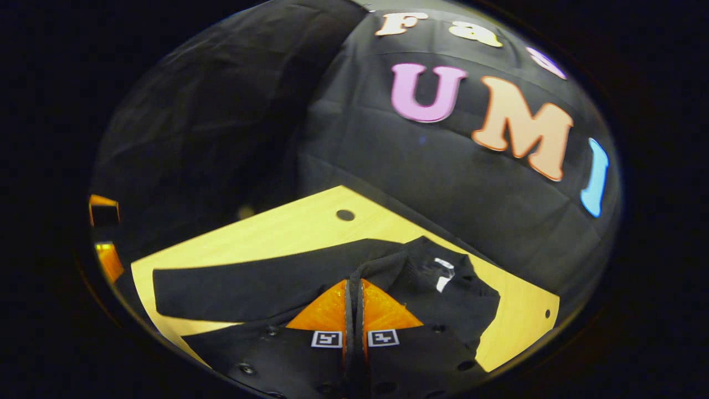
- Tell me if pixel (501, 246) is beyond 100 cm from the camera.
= Nope
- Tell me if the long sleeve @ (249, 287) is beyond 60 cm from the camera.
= Nope
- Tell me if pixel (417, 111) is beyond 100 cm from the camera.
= Nope
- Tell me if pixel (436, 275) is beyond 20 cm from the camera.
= Yep
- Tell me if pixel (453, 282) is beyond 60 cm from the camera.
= Nope
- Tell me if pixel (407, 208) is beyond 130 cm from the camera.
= Nope
